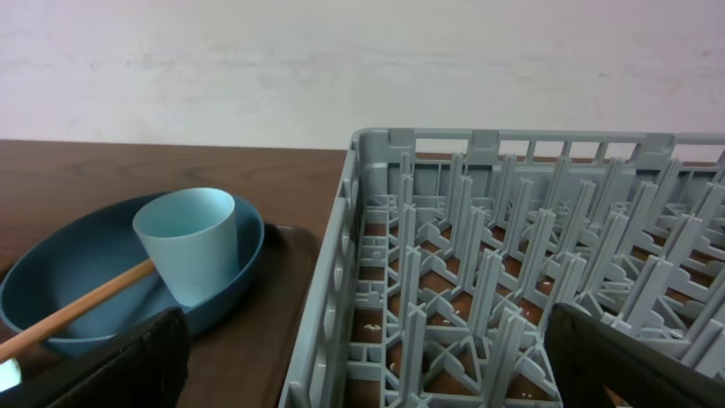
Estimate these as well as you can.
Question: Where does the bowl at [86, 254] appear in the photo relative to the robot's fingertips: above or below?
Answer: above

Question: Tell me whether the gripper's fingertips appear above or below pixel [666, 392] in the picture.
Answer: above

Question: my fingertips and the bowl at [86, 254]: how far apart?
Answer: 35.7 centimetres

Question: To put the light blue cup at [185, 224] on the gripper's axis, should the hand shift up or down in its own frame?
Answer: down

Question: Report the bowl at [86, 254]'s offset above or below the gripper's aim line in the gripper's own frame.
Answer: down: 11.6 centimetres

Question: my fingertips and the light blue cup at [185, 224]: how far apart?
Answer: 27.0 centimetres

